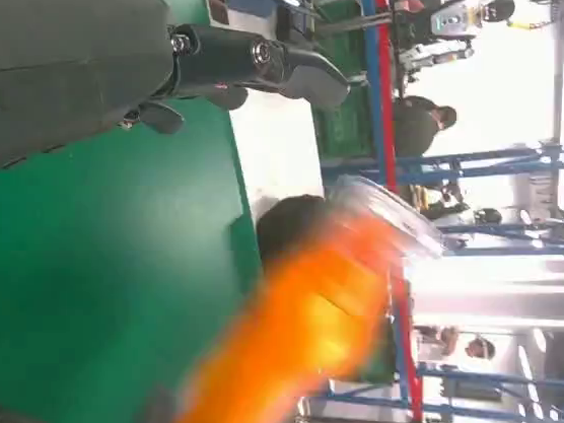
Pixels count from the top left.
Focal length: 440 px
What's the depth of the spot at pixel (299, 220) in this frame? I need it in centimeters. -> The depth is 80.9 centimeters.
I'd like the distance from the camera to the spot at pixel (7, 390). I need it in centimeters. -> About 32.8 centimeters from the camera.
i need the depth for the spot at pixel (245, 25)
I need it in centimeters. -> Roughly 81.0 centimeters from the viewpoint.
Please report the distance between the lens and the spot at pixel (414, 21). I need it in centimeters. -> 284.1 centimeters or so.
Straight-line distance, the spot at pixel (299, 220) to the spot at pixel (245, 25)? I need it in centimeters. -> It's about 37.6 centimeters.
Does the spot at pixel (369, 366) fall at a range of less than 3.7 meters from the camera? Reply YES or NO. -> YES.
